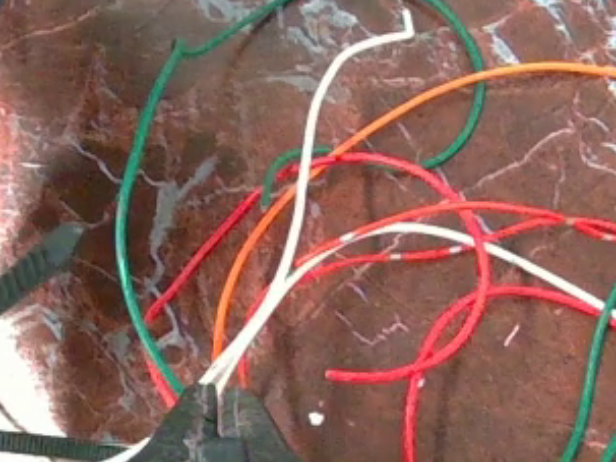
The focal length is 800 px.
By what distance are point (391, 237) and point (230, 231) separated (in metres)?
0.04

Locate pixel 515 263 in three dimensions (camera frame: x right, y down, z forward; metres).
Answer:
(0.048, 0.008, 0.190)

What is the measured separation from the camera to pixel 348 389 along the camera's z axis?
0.18 metres

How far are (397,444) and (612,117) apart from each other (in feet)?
0.31

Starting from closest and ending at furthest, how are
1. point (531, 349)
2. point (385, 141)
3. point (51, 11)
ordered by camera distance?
point (531, 349)
point (385, 141)
point (51, 11)

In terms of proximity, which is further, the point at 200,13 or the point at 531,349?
the point at 200,13

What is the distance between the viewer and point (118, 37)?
224mm

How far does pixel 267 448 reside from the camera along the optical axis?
0.10m

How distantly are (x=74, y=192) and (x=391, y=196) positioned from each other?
82mm

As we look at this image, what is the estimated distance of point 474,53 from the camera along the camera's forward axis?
0.21 meters

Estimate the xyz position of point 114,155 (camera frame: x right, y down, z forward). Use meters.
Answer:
(-0.051, -0.020, 0.210)

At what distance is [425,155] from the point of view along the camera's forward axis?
20.2 cm

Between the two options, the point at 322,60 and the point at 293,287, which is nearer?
the point at 293,287

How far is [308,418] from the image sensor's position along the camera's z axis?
0.593 feet

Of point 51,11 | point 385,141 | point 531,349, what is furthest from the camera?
point 51,11

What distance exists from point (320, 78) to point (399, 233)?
0.05m

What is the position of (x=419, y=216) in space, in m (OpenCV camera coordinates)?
(0.026, -0.003, 0.196)

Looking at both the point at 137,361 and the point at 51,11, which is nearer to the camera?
the point at 137,361

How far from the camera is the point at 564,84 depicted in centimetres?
20.6

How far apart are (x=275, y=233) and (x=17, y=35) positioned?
0.10 m

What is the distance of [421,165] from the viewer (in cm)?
20.1

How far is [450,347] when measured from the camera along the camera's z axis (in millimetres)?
184

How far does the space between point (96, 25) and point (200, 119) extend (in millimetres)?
45
